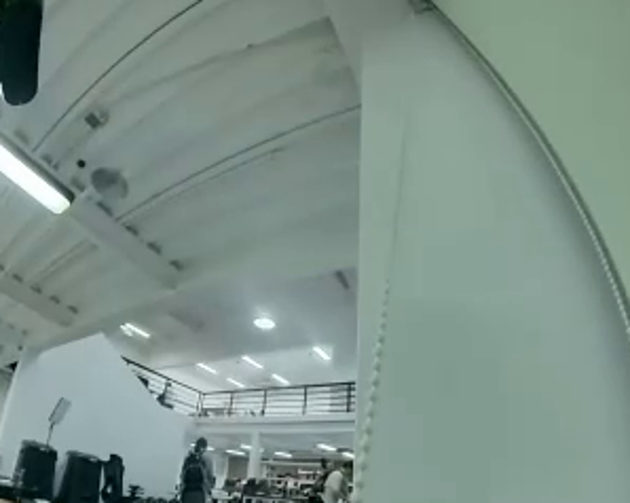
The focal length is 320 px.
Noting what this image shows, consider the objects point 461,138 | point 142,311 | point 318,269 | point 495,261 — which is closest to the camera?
point 495,261

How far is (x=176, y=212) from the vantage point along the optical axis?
1.981 metres

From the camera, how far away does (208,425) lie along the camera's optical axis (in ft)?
13.786

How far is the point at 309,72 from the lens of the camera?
1.341m

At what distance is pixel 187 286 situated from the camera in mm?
2270

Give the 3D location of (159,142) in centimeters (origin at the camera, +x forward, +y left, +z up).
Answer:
(161.3, 77.1, 57.6)

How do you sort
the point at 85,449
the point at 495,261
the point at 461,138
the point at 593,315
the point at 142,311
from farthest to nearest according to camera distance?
the point at 85,449 → the point at 142,311 → the point at 461,138 → the point at 495,261 → the point at 593,315

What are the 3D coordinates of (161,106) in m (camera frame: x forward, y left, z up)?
(1.467, 0.697, 0.696)

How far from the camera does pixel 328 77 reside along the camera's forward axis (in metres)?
1.348

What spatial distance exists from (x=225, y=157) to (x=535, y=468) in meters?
1.756

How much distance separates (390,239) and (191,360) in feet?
13.993

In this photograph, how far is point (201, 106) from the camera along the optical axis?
1.473 meters

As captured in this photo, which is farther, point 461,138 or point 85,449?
point 85,449

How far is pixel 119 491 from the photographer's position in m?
3.263

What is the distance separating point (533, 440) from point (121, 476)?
5.249 metres

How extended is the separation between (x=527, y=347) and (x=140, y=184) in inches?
80.59

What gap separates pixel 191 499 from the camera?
2.708 m

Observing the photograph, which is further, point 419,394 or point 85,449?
point 85,449

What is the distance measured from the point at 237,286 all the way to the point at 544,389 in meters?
2.102

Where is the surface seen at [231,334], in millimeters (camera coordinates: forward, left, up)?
(3812, 1044, -983)

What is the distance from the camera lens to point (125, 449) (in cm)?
369.8

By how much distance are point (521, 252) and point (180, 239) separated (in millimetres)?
2199
